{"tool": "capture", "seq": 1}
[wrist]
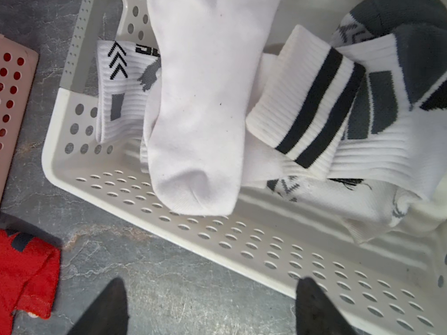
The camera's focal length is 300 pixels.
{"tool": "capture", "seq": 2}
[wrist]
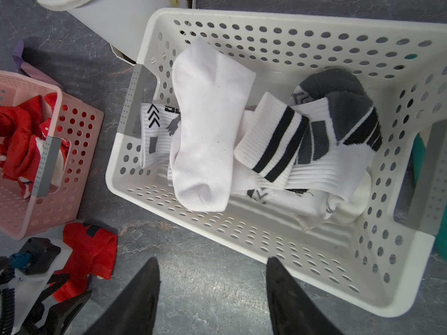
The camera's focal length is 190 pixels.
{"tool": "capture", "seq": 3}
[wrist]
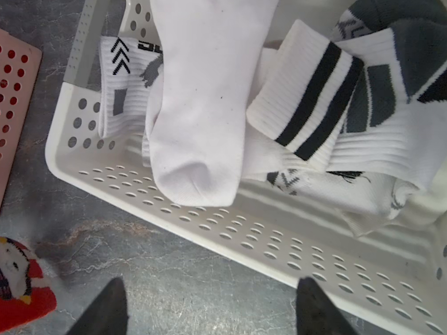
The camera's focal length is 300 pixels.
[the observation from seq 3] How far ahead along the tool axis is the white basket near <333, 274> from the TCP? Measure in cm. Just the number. 6.5
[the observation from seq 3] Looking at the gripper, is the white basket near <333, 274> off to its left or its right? right
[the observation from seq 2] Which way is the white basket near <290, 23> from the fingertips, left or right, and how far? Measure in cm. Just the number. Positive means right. +7.2
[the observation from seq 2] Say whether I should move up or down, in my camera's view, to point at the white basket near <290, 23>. up
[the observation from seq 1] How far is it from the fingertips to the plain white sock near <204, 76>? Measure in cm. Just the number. 13.4
